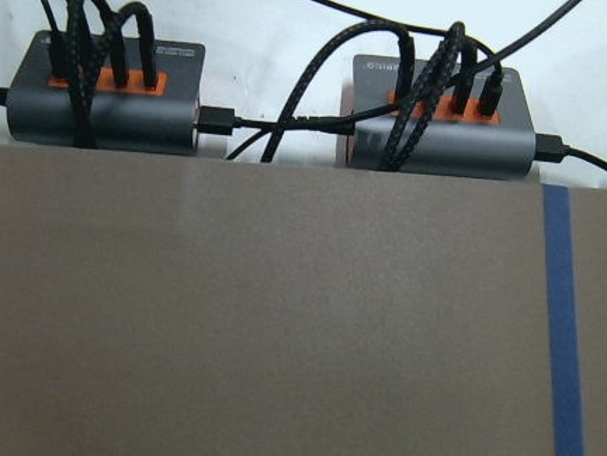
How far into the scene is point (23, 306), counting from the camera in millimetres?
218 mm
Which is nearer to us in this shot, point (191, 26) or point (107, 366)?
point (107, 366)
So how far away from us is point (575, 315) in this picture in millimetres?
238 mm
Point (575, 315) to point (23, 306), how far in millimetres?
195 mm
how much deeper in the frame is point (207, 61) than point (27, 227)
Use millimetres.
153 mm
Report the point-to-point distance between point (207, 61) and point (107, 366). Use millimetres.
220 mm
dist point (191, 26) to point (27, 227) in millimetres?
203 mm
